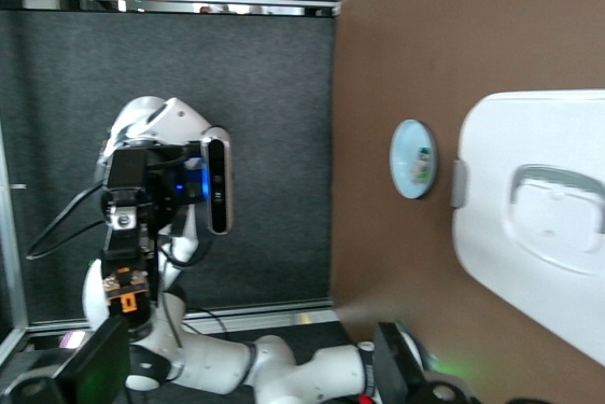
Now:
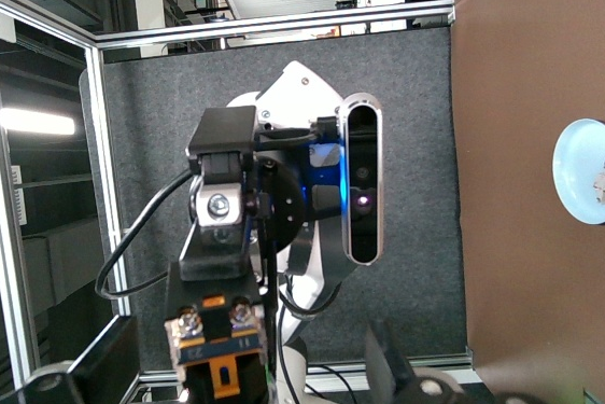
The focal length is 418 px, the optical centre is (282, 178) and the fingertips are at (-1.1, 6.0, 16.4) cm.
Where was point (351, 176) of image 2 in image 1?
[210, 179]
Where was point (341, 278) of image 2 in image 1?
[210, 240]
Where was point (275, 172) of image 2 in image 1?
[158, 182]
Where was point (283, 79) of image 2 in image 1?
[167, 112]
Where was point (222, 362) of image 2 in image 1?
[127, 296]
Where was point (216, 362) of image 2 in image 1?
[124, 296]
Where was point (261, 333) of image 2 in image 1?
[146, 282]
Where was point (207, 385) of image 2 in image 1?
[119, 306]
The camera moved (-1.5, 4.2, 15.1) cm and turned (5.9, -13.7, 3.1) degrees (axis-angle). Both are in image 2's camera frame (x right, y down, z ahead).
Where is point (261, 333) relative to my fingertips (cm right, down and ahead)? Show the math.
Same point in image 1: (146, 282)
Lens distortion: small
Without the rotation = (146, 282) rotated by (-5.9, 13.7, -3.1) degrees = (255, 328)
Parallax in x = 255 − 261 = -6 px, too small to triangulate
Depth by eye ≈ 15.3 cm
Right of the camera = (x − centre x) × depth ÷ focal length = (261 − 282) × 15.3 ÷ 418 = -0.8 cm
Down from the camera = (y − centre y) × depth ÷ focal length = (333 − 178) × 15.3 ÷ 418 = 5.7 cm
From the fingertips = (right, down, depth) − fingertips = (-0.8, 5.7, 15.3) − (-1.1, 6.0, 16.4) = (0.3, -0.3, -1.1) cm
Would closing now pinch that exact spot? yes
